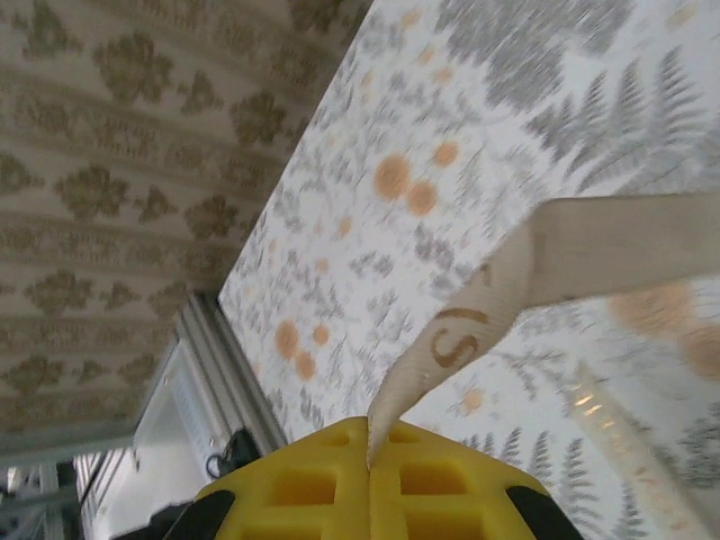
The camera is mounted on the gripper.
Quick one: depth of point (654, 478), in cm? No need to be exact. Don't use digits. twenty-three centimetres
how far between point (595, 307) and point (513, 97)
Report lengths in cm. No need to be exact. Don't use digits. sixteen centimetres
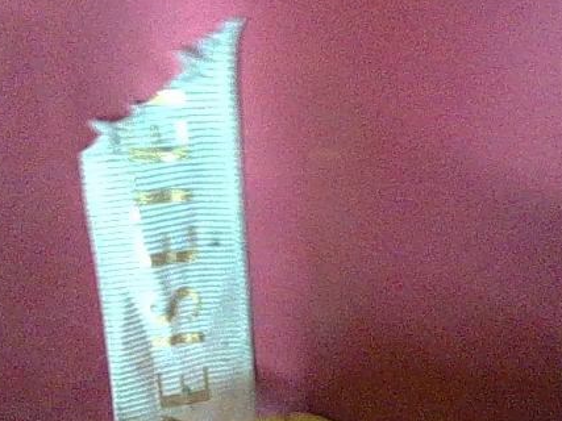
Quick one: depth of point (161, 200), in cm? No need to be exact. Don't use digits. nine centimetres
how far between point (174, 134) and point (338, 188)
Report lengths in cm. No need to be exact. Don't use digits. three centimetres
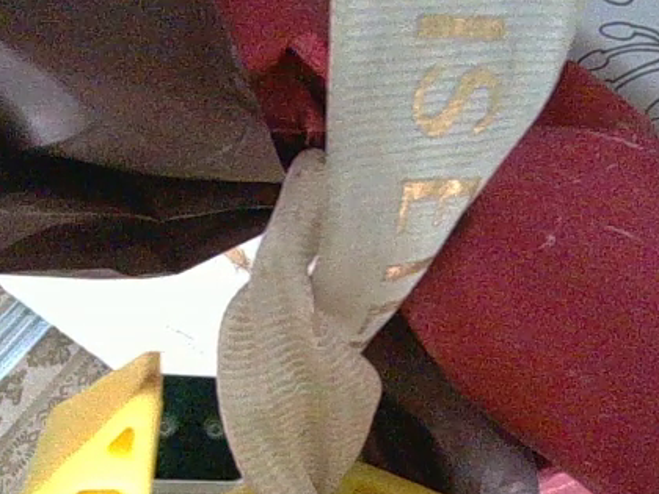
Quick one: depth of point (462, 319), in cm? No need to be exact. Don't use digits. seven centimetres
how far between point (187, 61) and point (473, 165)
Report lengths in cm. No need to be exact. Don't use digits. three centimetres
